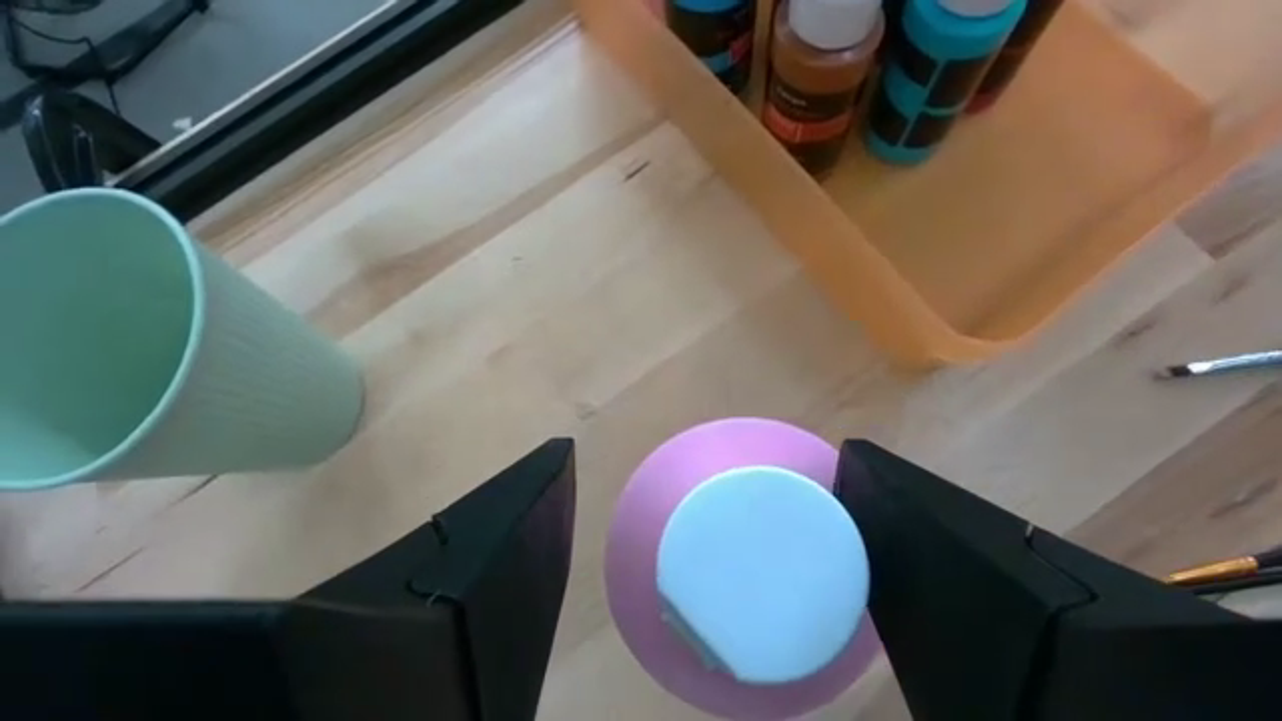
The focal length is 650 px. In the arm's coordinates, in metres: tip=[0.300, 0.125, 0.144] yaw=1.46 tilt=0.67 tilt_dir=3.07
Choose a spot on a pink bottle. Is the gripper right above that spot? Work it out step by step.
Pink bottle: at (746, 571)
Spot straight below the gripper: (704, 478)
Gap right in the image: about 0.003 m
Gap up in the image: about -0.016 m
Image right, in the arm's axes = (cos(yaw), sin(yaw)) = (cos(1.46), sin(1.46)) = (0.111, 0.994)
Image up, in the arm's axes = (-sin(yaw), cos(yaw)) = (-0.994, 0.111)
Move = gap right * image right + gap up * image up = 0.003 * (0.111, 0.994) + (-0.016) * (-0.994, 0.111) = (0.016, 0.001) m
Goal = tip + move = (0.300, 0.125) + (0.016, 0.001) = (0.316, 0.126) m
Distance to move = sqrt(0.016^2 + 0.001^2) = 0.016 m
Lined up (within 0.02 m)? 0.016 < 0.02, so yes
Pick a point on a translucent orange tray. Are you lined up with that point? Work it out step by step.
Translucent orange tray: at (1002, 241)
Spot straight below the gripper: (704, 478)
Gap right in the image: about 0.124 m
Gap up in the image: about 0.107 m
Image right, in the arm's axes = (cos(yaw), sin(yaw)) = (cos(1.46), sin(1.46)) = (0.111, 0.994)
Image up, in the arm's axes = (-sin(yaw), cos(yaw)) = (-0.994, 0.111)
Move = gap right * image right + gap up * image up = 0.124 * (0.111, 0.994) + 0.107 * (-0.994, 0.111) = (-0.093, 0.135) m
Goal = tip + move = (0.300, 0.125) + (-0.093, 0.135) = (0.207, 0.260) m
Distance to move = sqrt((-0.093)^2 + 0.135^2) = 0.164 m
Lined up (within 0.02 m)? 0.164 >= 0.02, so no
